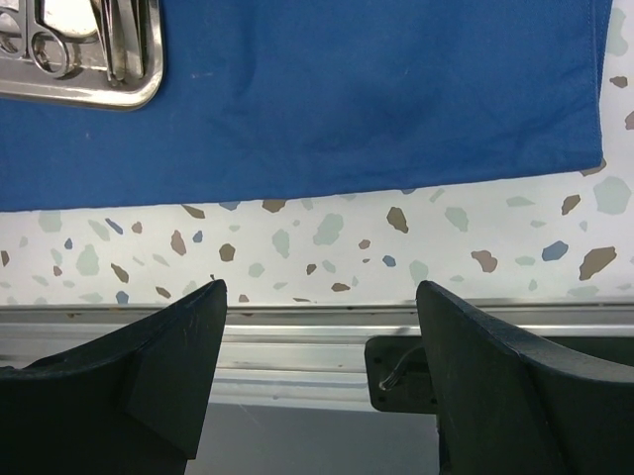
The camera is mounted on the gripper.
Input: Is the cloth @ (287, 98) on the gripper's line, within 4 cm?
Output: yes
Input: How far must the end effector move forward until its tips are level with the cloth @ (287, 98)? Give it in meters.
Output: About 0.123 m.
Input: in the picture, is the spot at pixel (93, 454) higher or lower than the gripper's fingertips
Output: Lower.
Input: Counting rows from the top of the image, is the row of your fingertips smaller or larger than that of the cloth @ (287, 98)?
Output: Larger.
